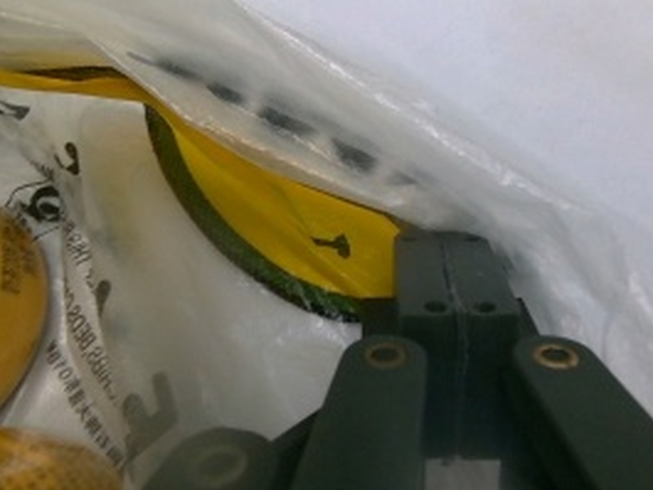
Let me know the depth of the spot at pixel (208,144). Give it in centimetres. Spell it out.
Answer: eleven centimetres
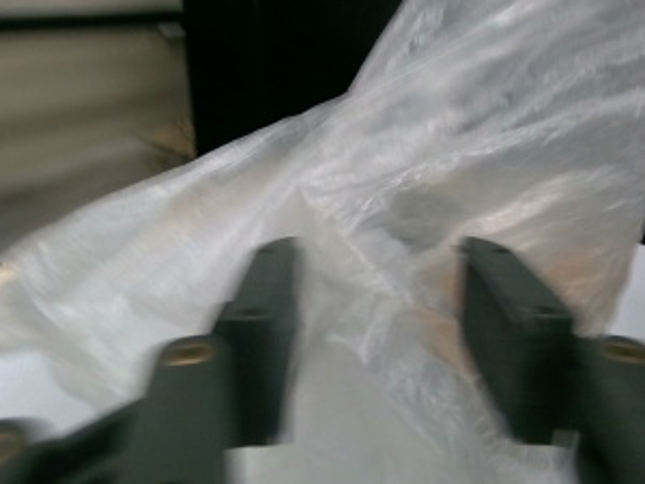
Let me know the depth of the spot at pixel (641,356). Give it in centimetres. Spell it out.
Answer: seven centimetres
